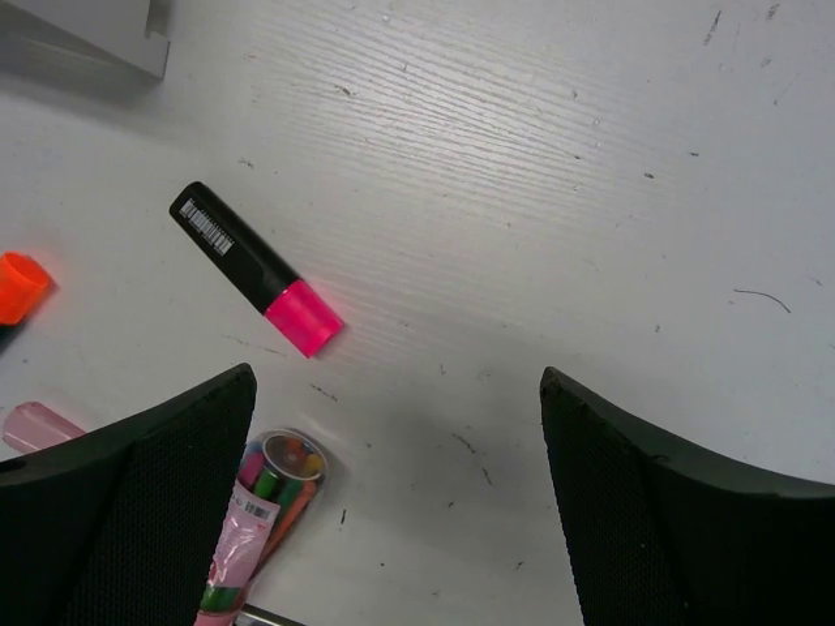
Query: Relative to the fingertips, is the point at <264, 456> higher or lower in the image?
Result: Lower
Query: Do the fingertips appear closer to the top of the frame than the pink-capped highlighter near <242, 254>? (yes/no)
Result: No
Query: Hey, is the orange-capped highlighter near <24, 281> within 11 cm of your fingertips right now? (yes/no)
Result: No
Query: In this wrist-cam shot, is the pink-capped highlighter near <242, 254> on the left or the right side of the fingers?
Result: Left
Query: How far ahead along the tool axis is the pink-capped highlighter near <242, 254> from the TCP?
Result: About 105 mm
